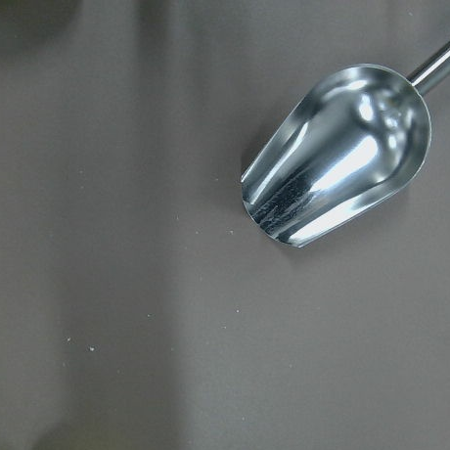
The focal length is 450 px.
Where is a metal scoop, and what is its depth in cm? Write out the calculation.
Location: (340, 157)
Edges: (358, 64), (423, 162)
Size in pixels = sqrt((423 - 358)^2 + (162 - 64)^2) = 118 px
Real size ≈ 8.3 cm
Distance = focal length * real size / size in pixels = 450 * 8.3 / 118 = 31.7 cm
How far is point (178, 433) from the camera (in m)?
0.36
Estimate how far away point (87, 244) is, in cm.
35.6
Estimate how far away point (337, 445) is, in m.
0.37
